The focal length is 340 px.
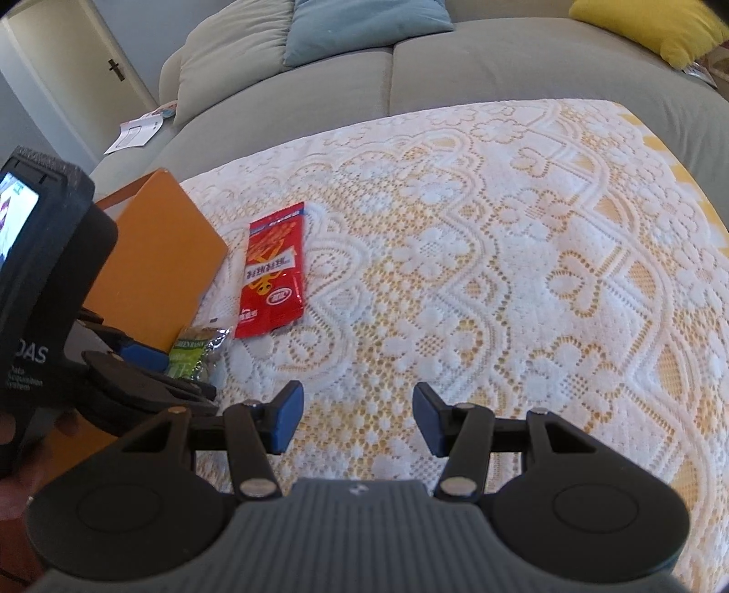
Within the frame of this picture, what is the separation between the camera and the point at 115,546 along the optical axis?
1.32 inches

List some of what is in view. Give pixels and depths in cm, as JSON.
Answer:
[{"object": "raisin packet", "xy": [196, 354], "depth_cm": 23.3}, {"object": "grey sofa", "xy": [456, 69], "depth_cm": 44.9}]

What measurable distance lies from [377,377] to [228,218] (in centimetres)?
28.4

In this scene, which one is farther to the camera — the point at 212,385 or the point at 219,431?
the point at 212,385

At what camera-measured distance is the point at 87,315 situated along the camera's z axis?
168 millimetres

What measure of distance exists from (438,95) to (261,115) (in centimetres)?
36.1

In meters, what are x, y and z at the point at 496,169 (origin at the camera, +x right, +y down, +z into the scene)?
(0.126, -0.127, 0.277)

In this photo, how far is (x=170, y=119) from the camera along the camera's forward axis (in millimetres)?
906

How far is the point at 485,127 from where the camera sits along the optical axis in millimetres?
323

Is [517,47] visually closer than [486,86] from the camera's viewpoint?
No

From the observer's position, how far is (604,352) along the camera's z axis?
0.525 ft

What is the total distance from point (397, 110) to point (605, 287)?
41.1 centimetres

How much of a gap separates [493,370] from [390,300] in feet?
0.280

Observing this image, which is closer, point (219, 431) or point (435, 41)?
point (219, 431)

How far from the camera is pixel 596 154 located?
25.0cm

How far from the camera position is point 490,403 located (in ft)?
0.564

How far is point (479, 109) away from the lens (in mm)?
351

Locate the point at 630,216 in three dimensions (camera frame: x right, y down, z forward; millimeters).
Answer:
(215, -72, 201)
